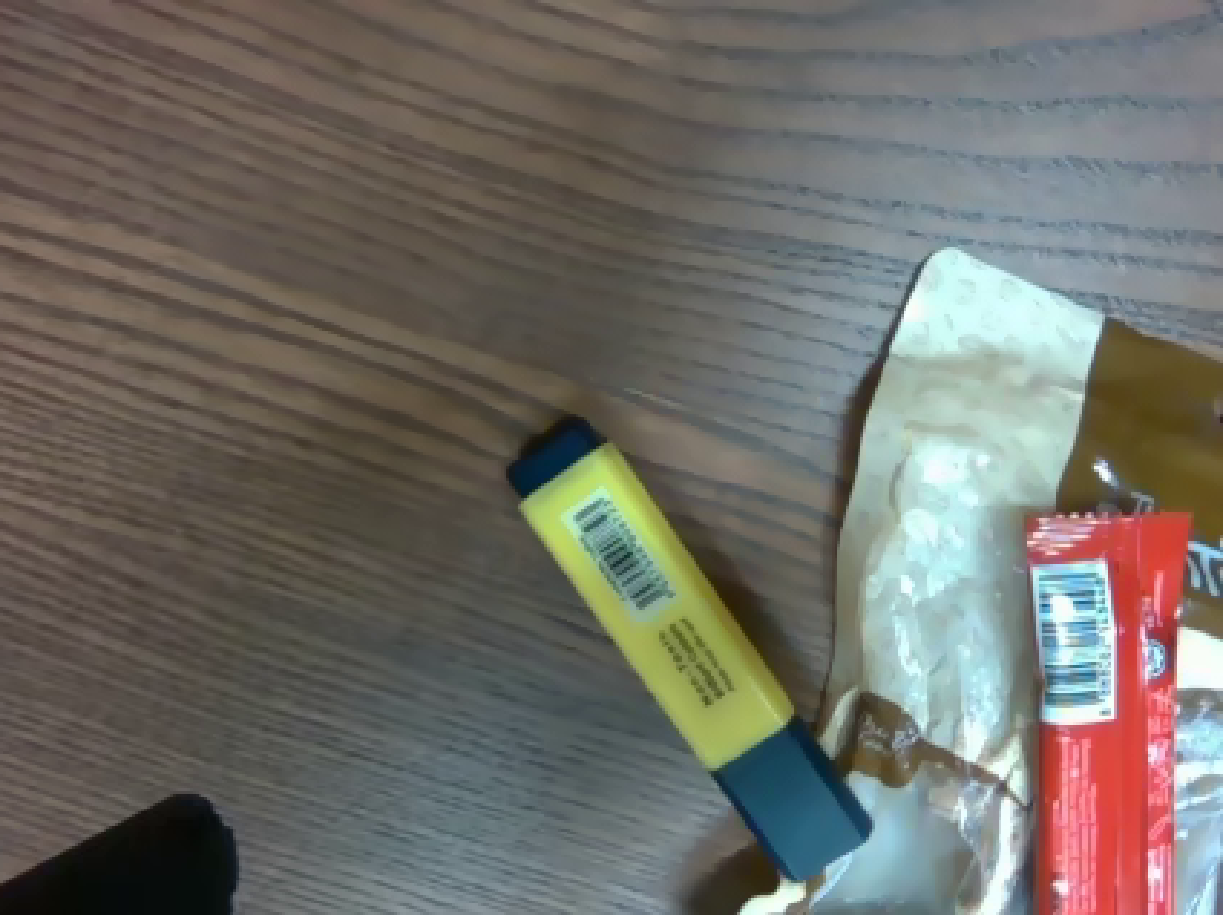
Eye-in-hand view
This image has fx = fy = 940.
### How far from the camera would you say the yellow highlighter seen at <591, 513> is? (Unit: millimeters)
204 mm

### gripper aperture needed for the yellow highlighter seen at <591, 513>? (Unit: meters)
0.024 m

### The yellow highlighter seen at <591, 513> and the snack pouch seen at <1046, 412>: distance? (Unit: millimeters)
101 mm

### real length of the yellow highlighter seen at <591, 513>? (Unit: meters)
0.116 m

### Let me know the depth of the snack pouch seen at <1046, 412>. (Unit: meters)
0.203 m

